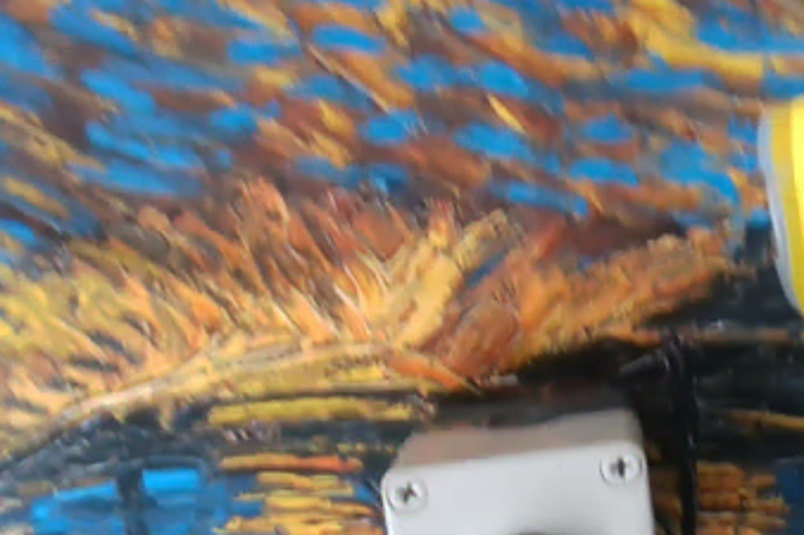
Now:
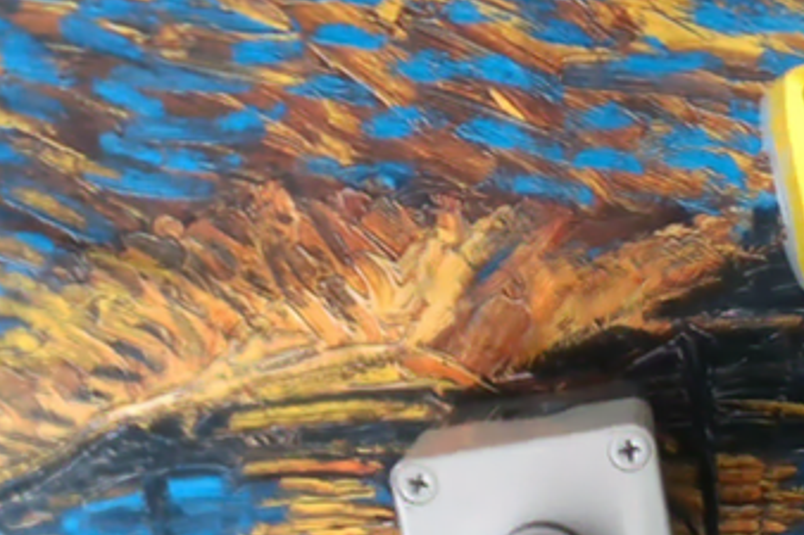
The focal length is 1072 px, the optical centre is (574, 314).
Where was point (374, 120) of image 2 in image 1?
[370, 123]
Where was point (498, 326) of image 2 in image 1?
[486, 331]
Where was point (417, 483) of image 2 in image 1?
[406, 493]
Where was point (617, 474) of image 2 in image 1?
[607, 489]
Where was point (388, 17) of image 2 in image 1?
[389, 22]
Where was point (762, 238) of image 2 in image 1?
[753, 254]
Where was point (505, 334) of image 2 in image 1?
[493, 338]
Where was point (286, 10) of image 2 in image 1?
[285, 10]
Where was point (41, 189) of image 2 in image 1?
[24, 178]
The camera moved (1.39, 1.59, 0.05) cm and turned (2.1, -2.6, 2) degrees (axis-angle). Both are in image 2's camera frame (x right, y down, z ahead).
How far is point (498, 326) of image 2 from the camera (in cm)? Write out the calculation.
In image 1: (486, 331)
Lens distortion: small
Corrected for the turn = (486, 331) rotated by (-2.1, 2.6, -2) degrees = (536, 372)
Disparity in y = 372 - 326 = 46 px
Pixels from centre = 372 - 314 = 58 px
Depth = (focal length * move down - pixels from centre * move ahead) / disparity = (1072 * 1.59 - 58 * 0.05) / 46 = (1704.48 - 2.9) / 46 = 1701.58 / 46 = 37.0 cm
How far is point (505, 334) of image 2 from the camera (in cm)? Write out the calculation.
In image 1: (493, 338)
Lens distortion: small
Corrected for the turn = (493, 338) rotated by (-2.1, 2.6, -2) degrees = (543, 379)
Disparity in y = 379 - 334 = 45 px
Pixels from centre = 379 - 314 = 65 px
Depth = (focal length * move down - pixels from centre * move ahead) / disparity = (1072 * 1.59 - 65 * 0.05) / 45 = (1704.48 - 3.25) / 45 = 1701.23 / 45 = 37.8 cm
